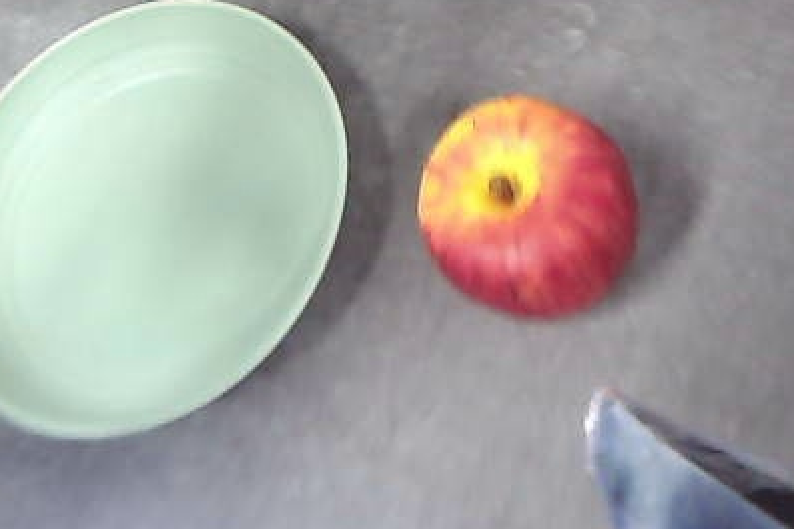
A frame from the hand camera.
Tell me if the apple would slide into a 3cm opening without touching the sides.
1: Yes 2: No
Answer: 2
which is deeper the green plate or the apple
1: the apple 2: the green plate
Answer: 2
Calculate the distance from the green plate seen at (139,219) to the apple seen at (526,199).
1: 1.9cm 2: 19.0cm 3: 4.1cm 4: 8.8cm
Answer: 2
